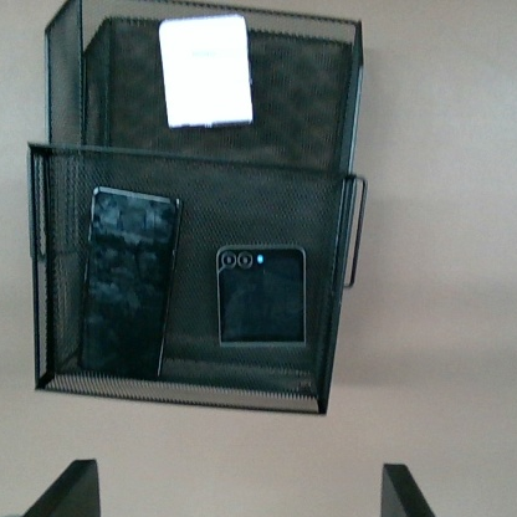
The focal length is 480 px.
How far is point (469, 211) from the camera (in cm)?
52.0
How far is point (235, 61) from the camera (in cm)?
47.9
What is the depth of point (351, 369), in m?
0.560
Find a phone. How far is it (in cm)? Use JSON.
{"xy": [133, 233], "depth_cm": 38.5}
